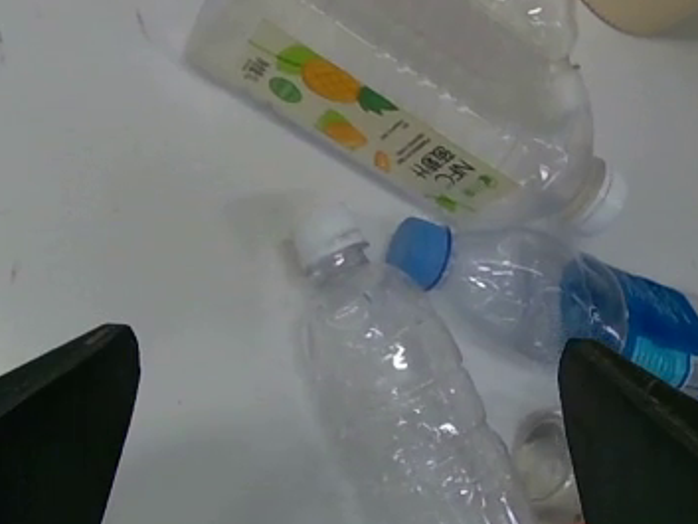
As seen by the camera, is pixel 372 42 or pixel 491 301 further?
pixel 491 301

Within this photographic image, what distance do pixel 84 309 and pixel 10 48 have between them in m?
0.121

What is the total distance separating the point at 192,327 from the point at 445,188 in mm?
137

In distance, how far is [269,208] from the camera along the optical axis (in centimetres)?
37.6

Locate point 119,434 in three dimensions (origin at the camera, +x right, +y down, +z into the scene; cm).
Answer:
(-4.2, 3.2, 14.5)

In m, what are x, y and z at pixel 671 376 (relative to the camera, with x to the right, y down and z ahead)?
(0.161, 0.057, 0.381)

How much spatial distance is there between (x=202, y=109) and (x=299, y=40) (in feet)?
0.233

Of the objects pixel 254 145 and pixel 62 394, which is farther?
pixel 254 145

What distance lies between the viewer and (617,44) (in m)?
0.506

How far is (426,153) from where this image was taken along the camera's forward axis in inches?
14.20

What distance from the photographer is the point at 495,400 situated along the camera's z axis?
401mm

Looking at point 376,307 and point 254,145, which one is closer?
point 376,307

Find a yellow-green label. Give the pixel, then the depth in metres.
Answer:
(376,115), 0.349 metres

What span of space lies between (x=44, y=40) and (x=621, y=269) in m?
0.313

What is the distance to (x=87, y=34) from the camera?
0.360m

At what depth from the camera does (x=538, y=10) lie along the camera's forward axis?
0.482 metres

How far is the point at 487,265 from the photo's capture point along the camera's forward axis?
1.315 feet

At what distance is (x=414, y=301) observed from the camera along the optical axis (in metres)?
0.350
